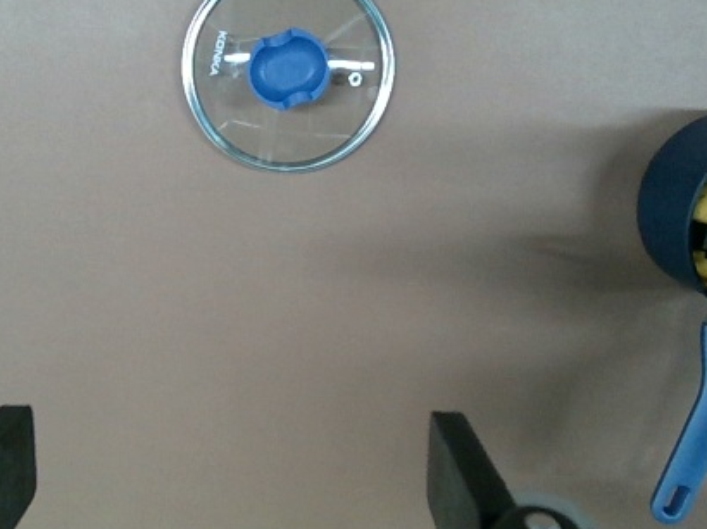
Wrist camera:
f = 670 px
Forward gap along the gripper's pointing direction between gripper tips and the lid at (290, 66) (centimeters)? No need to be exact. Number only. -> 36
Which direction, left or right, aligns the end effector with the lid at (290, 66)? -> right
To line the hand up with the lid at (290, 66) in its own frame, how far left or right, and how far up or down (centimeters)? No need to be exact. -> right 2 and up 13
